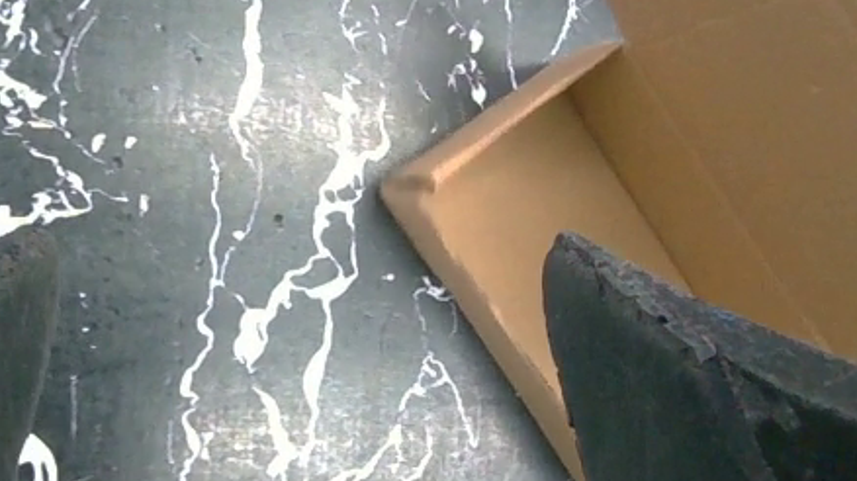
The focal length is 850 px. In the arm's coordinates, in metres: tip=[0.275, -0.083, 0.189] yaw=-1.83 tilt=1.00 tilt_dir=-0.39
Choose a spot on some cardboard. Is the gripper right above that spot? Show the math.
Cardboard: at (850, 143)
Spot straight below the gripper: (215, 241)
Error right in the picture: about 0.172 m
Error up in the picture: about 0.028 m
Picture right, in the arm's axes = (cos(yaw), sin(yaw)) = (cos(-1.83), sin(-1.83)) = (-0.256, -0.967)
Picture up, in the arm's axes = (-sin(yaw), cos(yaw)) = (0.967, -0.256)
Move = error right * picture right + error up * picture up = 0.172 * (-0.256, -0.967) + 0.028 * (0.967, -0.256) = (-0.017, -0.173) m
Target = tip + move = (0.275, -0.083) + (-0.017, -0.173) = (0.258, -0.256) m
Length of the move = sqrt((-0.017)^2 + (-0.173)^2) = 0.174 m
Lined up (within 0.02 m)? 0.174 >= 0.02, so no
